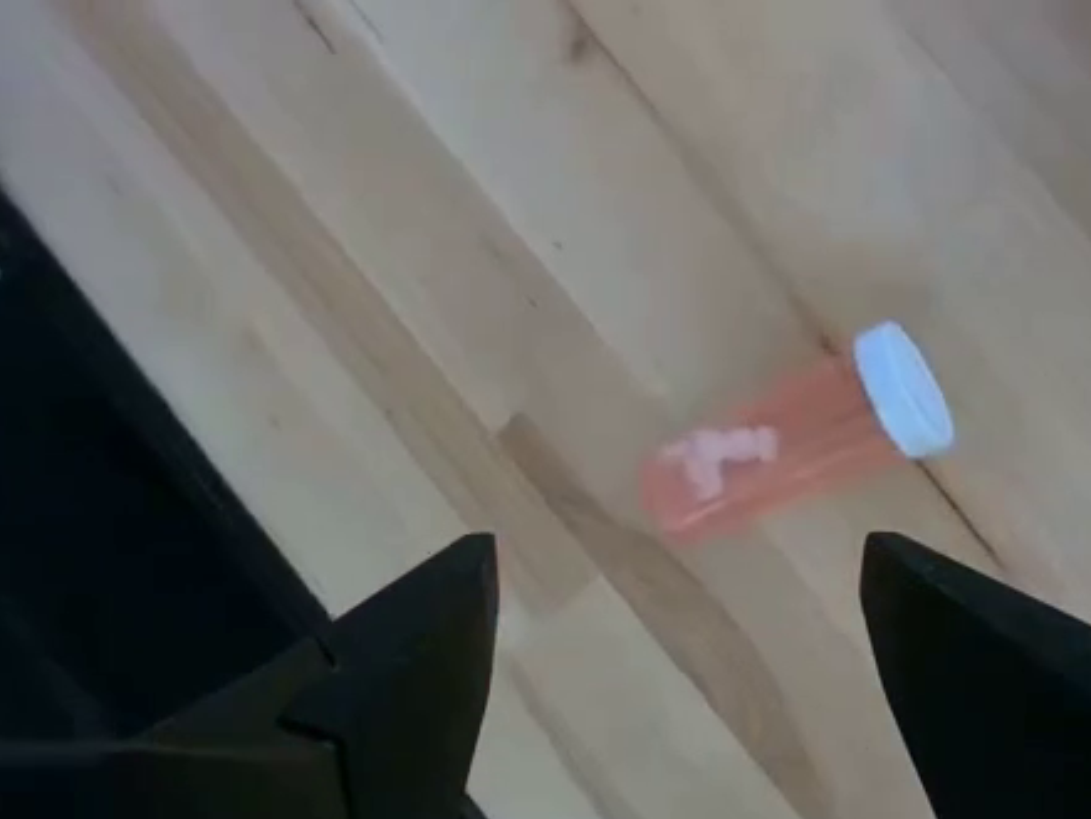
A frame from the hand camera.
**Question:** Would the NumPy slice img[:, :img.shape[1] // 2] include the small orange-red bottle at (852, 416)?
Options: no | yes
**Answer:** no

**Question:** If the camera pans right, does the small orange-red bottle at (852, 416) leave the frame earlier or later than whatever is at the centre right now?
Options: earlier | later
**Answer:** later

